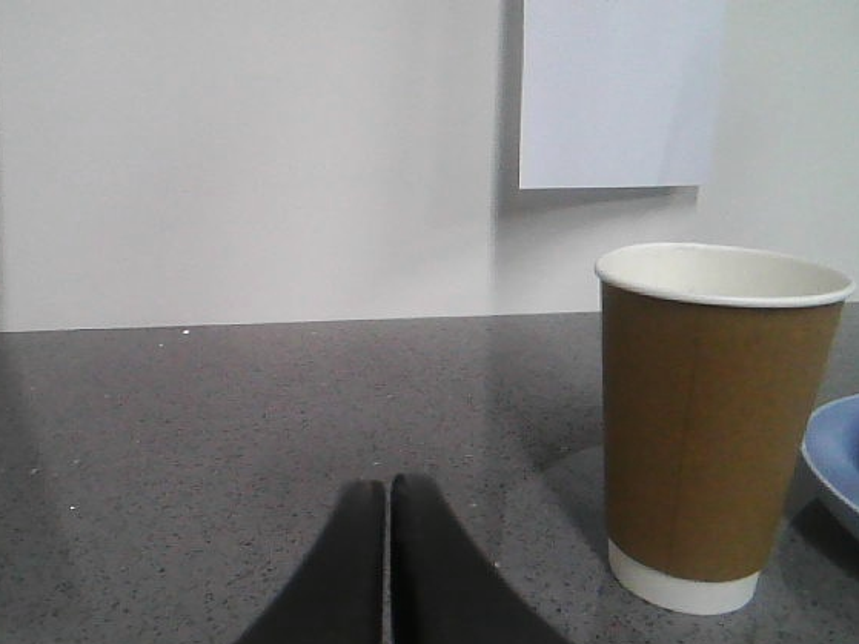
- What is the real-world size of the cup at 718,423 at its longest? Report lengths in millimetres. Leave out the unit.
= 149
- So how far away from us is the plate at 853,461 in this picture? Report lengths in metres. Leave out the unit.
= 0.391
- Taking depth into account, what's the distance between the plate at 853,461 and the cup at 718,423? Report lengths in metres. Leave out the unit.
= 0.184
